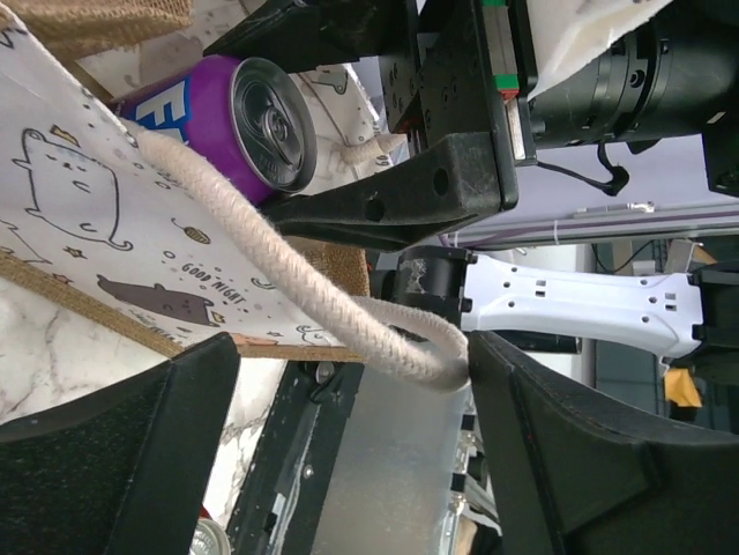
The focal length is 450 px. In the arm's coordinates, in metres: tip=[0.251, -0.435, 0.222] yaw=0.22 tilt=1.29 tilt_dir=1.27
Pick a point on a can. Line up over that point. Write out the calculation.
Can: at (239, 112)
Going straight down, the gripper lands at: (40, 339)
Offset right in the picture ≈ -0.014 m (as if seen from straight overhead; perspective puts the point's pixel right of the landing spot)
Offset up in the picture ≈ 0.082 m
Picture right, in the arm's axes = (cos(yaw), sin(yaw)) = (cos(0.22), sin(0.22)) = (0.976, 0.218)
Picture up, in the arm's axes = (-sin(yaw), cos(yaw)) = (-0.218, 0.976)
Move = offset right * picture right + offset up * picture up = -0.014 * (0.976, 0.218) + 0.082 * (-0.218, 0.976) = (-0.032, 0.077) m
Goal = tip + move = (0.251, -0.435) + (-0.032, 0.077) = (0.219, -0.358) m
Distance to move = sqrt((-0.032)^2 + 0.077^2) = 0.083 m
Already lined up (within 0.02 m)? 0.083 >= 0.02, so no
